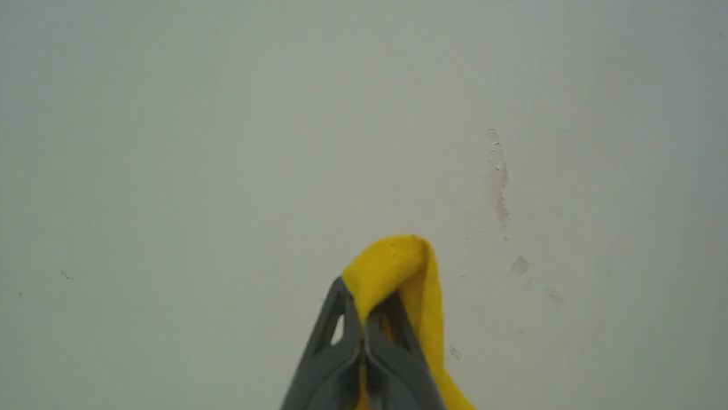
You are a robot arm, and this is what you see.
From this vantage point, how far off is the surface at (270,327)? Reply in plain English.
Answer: The camera sees the surface at (270,327) at a depth of 340 millimetres.
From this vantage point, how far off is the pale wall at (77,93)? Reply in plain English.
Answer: The camera sees the pale wall at (77,93) at a depth of 335 millimetres.
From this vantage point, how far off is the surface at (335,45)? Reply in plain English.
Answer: The camera sees the surface at (335,45) at a depth of 359 millimetres.
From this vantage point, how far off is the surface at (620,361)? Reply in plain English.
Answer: The camera sees the surface at (620,361) at a depth of 381 millimetres.
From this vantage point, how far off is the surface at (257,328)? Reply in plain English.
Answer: The camera sees the surface at (257,328) at a depth of 339 millimetres.
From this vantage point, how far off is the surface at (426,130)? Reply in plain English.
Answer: The camera sees the surface at (426,130) at a depth of 365 millimetres.
